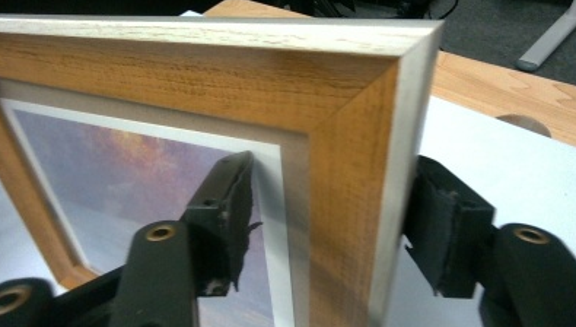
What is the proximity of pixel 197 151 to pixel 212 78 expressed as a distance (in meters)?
0.030

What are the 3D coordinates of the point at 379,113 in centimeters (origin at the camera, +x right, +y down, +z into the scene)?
(1.9, -1.1, 6.6)

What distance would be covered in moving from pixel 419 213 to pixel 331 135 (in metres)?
0.032

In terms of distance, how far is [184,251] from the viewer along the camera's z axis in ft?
0.201

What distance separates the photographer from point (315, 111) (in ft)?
0.242

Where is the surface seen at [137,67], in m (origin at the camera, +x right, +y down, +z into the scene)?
(-0.043, -0.027, 0.091)

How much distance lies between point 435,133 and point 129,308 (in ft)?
0.921

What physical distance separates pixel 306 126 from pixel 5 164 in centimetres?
20.3

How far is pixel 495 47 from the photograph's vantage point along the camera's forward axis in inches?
50.22

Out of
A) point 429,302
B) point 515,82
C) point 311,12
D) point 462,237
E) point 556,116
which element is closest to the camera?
point 462,237

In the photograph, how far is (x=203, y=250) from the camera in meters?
0.072

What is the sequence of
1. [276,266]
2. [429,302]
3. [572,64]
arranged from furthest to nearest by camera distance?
[572,64] > [429,302] > [276,266]

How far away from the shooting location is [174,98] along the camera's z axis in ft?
0.302

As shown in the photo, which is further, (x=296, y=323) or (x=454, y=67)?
(x=454, y=67)

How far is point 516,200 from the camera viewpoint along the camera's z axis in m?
0.223

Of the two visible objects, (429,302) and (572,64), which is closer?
(429,302)

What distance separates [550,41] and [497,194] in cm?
134.9

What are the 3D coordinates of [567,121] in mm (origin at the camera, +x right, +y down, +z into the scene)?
(250, -37, 277)

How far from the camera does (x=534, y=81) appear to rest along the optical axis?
1.035 ft

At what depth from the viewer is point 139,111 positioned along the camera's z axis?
0.353 feet

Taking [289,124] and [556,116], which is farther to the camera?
[556,116]

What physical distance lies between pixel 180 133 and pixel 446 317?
18.7 centimetres

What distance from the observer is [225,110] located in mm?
87
